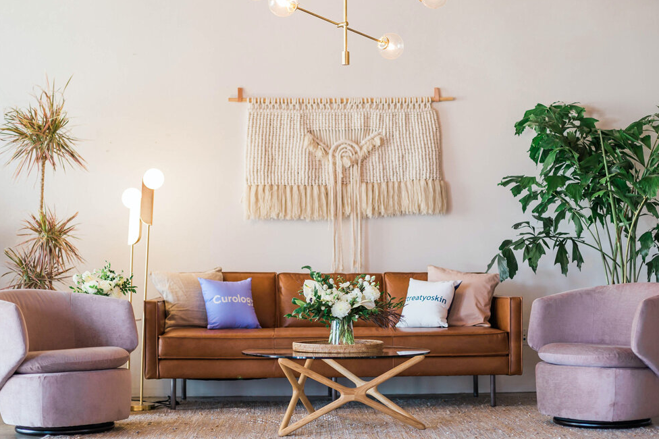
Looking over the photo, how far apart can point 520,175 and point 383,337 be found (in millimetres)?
1791

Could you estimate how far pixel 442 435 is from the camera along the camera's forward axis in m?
3.74

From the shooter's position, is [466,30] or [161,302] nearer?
[161,302]

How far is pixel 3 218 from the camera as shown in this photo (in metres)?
5.29

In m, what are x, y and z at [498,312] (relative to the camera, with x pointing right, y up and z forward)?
(1.07, -0.59, 4.78)

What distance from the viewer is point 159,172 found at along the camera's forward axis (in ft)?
16.1

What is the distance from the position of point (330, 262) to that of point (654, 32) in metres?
3.02

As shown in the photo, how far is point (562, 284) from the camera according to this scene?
5530 mm

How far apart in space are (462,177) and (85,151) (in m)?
2.76

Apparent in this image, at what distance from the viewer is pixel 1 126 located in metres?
5.30

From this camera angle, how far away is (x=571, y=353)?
12.9 feet

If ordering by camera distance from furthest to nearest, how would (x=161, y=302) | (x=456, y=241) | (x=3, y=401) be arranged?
(x=456, y=241)
(x=161, y=302)
(x=3, y=401)

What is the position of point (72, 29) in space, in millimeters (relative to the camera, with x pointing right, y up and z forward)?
(-1881, 1392, 5439)

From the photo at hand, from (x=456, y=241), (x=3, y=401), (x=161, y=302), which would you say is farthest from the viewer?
(x=456, y=241)

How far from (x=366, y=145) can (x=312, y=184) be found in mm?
483

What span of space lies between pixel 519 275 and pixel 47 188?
348cm

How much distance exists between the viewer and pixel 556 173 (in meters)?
5.17

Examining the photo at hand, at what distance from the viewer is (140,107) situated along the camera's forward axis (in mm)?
5432

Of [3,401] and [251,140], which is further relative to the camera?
[251,140]

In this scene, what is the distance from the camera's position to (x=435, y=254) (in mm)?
5505

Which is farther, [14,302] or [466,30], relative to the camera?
[466,30]

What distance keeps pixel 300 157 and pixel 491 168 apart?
1420 mm

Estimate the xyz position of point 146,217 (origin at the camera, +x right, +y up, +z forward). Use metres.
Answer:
(-1.17, 0.02, 4.78)
